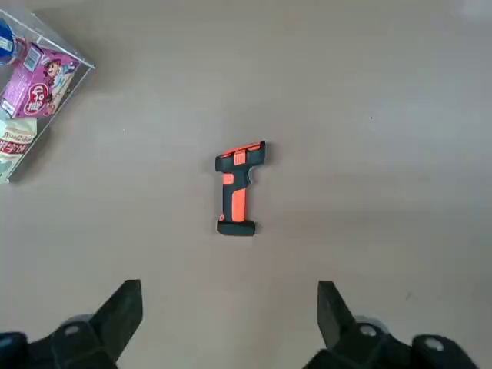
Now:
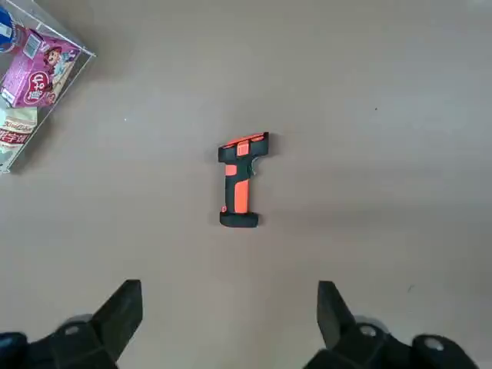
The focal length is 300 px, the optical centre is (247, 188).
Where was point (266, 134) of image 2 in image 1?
[262, 143]
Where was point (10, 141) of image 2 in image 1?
[9, 152]
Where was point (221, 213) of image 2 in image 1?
[219, 221]
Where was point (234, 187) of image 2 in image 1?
[231, 195]
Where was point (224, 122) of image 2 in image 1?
[221, 131]
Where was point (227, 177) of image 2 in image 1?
[224, 186]
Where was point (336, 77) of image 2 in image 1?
[331, 86]
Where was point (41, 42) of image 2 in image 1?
[41, 55]
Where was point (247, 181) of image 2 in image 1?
[244, 190]
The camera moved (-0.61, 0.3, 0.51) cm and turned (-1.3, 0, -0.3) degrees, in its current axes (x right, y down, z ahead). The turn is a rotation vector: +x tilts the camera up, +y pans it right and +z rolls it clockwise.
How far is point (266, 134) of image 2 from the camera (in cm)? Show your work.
Same point in image 1: (262, 143)
Lens distortion: small
With the camera's turn undone = (262, 143) rotated by (1.3, 0, 0.3) degrees = (262, 136)
Parallax in x = 262 - 266 = -4 px, too small to triangulate
Depth ≈ 54.9 cm
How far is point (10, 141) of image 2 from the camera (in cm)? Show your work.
Same point in image 1: (9, 152)
Lens distortion: small
With the camera's turn undone = (9, 152) rotated by (1.3, 0, 0.3) degrees = (8, 144)
Parallax in y = 144 - 141 = 3 px, too small to triangulate
Depth ≈ 55.1 cm
